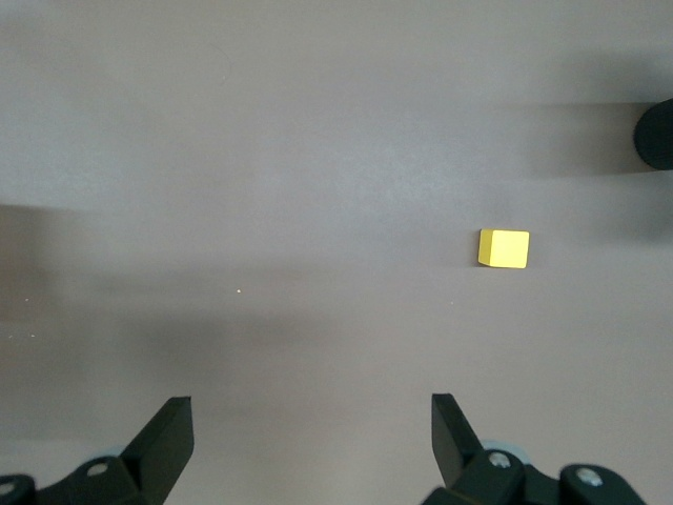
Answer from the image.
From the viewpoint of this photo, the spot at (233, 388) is 0.61 m away.
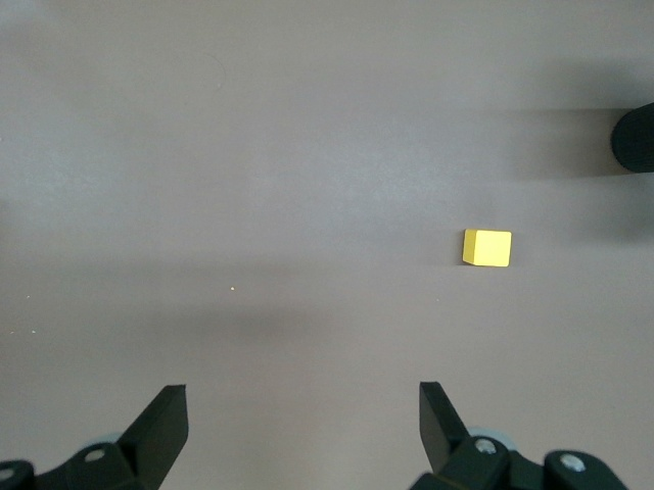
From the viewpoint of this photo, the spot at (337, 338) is 0.61 m away.
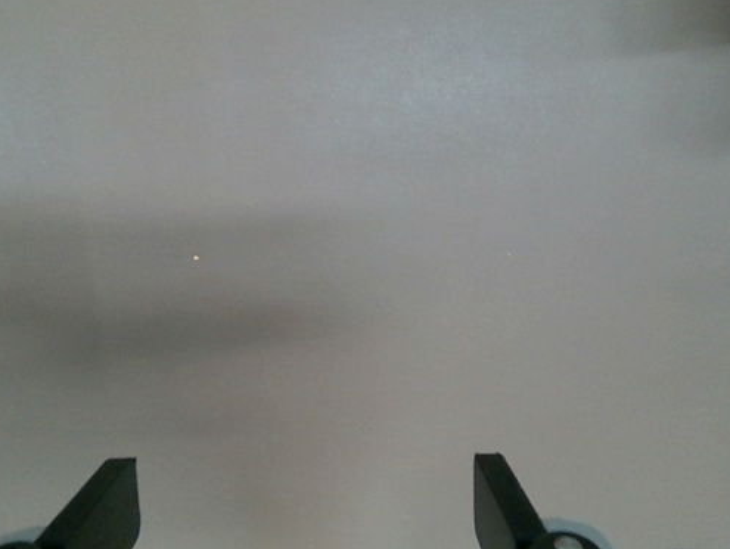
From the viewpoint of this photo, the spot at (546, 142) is 0.55 m away.
